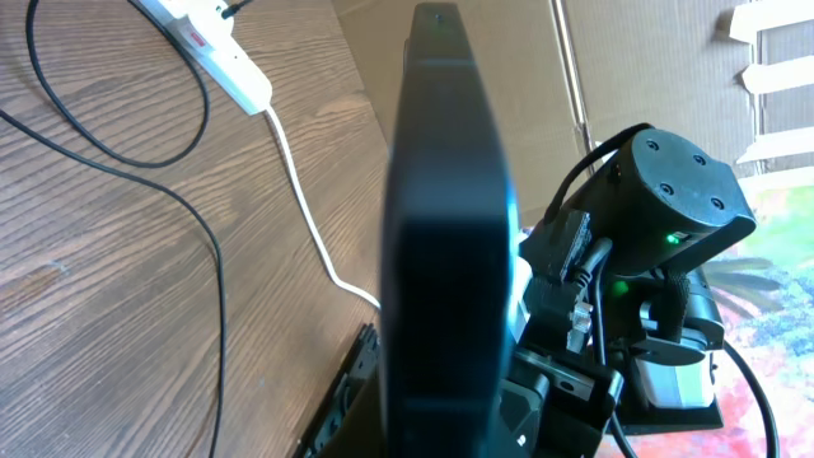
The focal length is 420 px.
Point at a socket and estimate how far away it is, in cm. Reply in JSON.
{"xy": [191, 19], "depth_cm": 46.3}
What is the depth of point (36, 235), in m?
0.335
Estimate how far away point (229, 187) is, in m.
0.531
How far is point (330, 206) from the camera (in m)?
0.733
